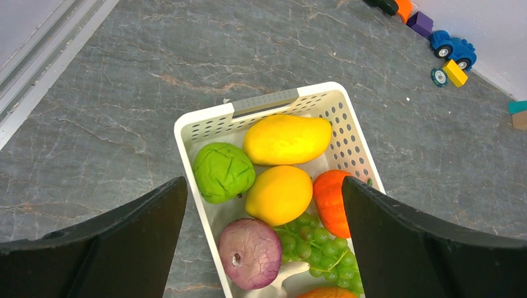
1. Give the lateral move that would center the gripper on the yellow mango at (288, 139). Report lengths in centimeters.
Right 3 cm
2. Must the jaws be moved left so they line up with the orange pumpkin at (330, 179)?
Nope
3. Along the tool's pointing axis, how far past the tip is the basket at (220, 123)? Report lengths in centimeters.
13 cm
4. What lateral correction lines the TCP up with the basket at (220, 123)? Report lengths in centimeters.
Left 5 cm
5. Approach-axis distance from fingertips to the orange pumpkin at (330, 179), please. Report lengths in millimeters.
95 mm
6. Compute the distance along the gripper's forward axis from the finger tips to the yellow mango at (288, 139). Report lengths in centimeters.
13 cm
